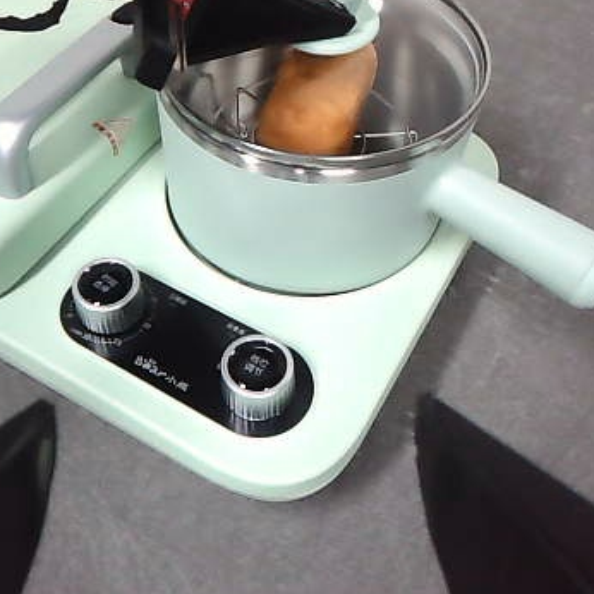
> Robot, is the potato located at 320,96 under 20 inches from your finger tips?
yes
